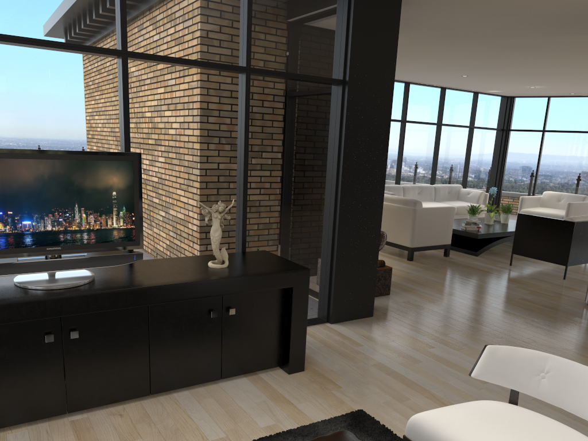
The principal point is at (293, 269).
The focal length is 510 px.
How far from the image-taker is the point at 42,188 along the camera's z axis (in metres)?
2.68

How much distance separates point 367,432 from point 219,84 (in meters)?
2.50

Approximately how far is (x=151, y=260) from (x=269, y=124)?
137 centimetres

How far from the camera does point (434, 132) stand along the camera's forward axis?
1021 cm

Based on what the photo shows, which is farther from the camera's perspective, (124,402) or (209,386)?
(209,386)

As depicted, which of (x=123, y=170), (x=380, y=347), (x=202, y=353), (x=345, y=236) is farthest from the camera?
(x=345, y=236)

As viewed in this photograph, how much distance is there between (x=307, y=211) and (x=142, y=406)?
2034 millimetres

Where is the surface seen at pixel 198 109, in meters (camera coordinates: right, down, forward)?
(-0.66, -1.10, 3.52)

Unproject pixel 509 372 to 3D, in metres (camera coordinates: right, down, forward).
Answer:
(1.00, 0.48, 2.35)

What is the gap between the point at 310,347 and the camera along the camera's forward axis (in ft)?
13.0

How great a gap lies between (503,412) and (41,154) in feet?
8.46

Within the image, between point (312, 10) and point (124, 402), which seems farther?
point (312, 10)

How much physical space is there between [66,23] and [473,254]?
6356 mm

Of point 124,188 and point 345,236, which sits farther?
point 345,236

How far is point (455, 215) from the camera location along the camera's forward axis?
9.69 metres

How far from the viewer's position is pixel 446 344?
13.6ft

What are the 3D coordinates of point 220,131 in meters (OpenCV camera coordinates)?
(-0.53, -0.99, 3.64)

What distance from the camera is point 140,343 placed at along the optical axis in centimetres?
294

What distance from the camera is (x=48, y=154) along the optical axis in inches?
105

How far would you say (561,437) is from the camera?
2.05m

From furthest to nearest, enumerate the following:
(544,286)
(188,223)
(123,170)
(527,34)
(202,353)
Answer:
1. (544,286)
2. (527,34)
3. (188,223)
4. (202,353)
5. (123,170)

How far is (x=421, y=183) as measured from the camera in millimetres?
10346

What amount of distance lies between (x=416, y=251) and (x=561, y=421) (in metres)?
4.26
